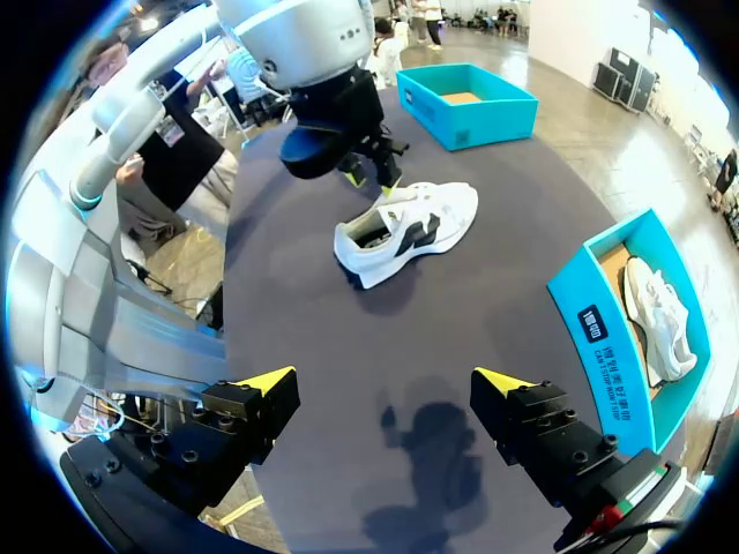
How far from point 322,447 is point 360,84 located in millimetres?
488

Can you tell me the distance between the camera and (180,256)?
1.760 meters

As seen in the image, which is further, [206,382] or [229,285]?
[206,382]

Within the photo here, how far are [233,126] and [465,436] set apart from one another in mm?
4852

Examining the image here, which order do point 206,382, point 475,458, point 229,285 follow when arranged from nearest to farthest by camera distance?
1. point 475,458
2. point 229,285
3. point 206,382

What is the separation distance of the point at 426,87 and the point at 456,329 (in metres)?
0.834

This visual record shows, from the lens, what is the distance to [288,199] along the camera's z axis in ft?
1.880

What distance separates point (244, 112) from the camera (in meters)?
2.608

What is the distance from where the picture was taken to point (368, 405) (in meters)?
0.350

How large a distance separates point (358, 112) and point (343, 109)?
20mm

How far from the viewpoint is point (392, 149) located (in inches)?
8.73

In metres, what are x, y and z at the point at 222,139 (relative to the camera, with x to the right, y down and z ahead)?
(-2.714, -2.410, 2.828)

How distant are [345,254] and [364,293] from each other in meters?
0.093

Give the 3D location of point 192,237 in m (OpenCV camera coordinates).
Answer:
(-1.925, -0.465, 1.829)

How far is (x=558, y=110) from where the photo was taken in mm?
620

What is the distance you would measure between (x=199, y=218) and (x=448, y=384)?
1.152 metres

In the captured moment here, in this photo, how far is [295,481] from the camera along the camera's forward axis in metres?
0.303

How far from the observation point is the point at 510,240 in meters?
0.424

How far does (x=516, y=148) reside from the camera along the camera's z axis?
1.741 feet

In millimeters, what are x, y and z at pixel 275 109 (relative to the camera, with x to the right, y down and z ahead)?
(-1530, -2433, 2479)

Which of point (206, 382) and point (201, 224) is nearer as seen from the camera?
point (206, 382)

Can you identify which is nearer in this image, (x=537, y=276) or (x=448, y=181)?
(x=537, y=276)

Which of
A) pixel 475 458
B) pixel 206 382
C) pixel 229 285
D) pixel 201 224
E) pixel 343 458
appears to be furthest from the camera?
pixel 201 224
